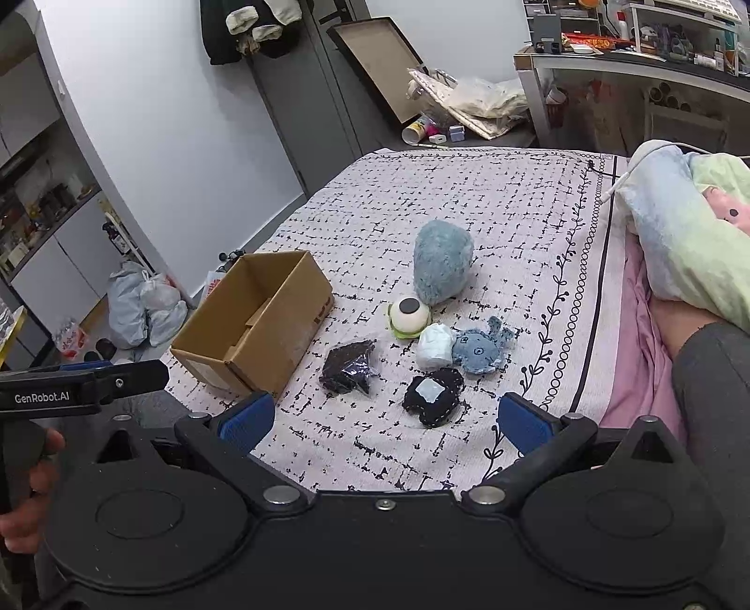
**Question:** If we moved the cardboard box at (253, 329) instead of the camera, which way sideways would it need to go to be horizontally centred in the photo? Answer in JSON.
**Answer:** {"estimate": "right"}

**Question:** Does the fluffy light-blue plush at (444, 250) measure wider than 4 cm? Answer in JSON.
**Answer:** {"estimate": true}

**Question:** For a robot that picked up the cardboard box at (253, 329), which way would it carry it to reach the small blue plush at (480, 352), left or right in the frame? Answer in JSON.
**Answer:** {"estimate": "right"}

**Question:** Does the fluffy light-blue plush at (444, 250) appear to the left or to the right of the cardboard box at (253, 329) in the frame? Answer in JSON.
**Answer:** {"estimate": "right"}

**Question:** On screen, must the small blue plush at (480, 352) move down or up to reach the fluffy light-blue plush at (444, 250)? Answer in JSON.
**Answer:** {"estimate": "up"}

